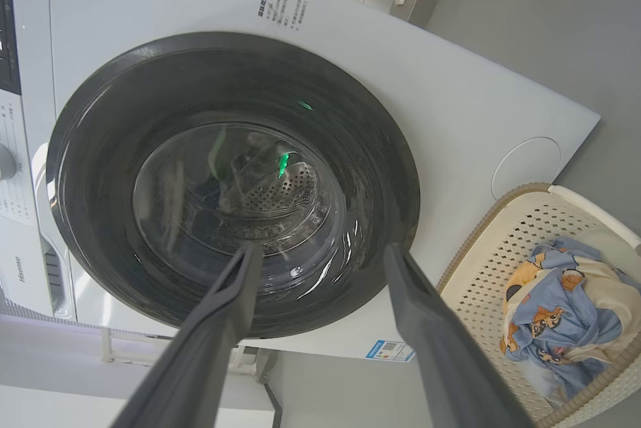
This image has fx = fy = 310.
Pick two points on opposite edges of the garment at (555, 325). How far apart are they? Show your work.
Real size ≈ 15.5 cm
Edges: (522, 364), (607, 266)
Size in the image = √((607 − 522)² + (364 − 266)²) = 130 px
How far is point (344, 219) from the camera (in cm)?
42.9
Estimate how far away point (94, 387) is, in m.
1.30
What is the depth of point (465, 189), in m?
0.44
